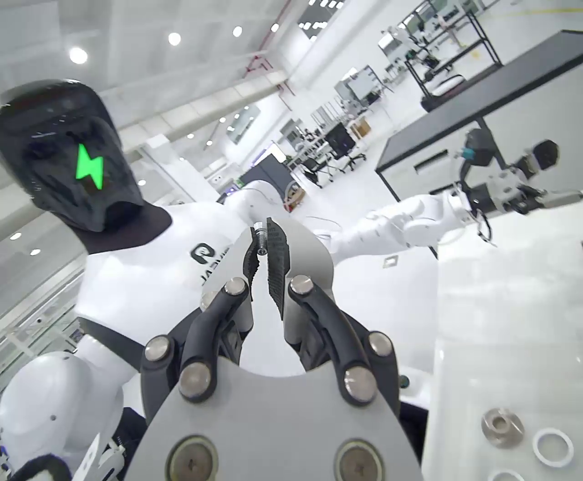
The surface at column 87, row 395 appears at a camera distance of 26.7 centimetres.
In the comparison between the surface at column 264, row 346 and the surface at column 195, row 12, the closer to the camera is the surface at column 264, row 346.
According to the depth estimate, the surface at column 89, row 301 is 29.3 centimetres from the camera.
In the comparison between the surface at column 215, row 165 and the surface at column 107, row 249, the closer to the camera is the surface at column 107, row 249.
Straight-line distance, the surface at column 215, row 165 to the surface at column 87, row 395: 626.8 centimetres.
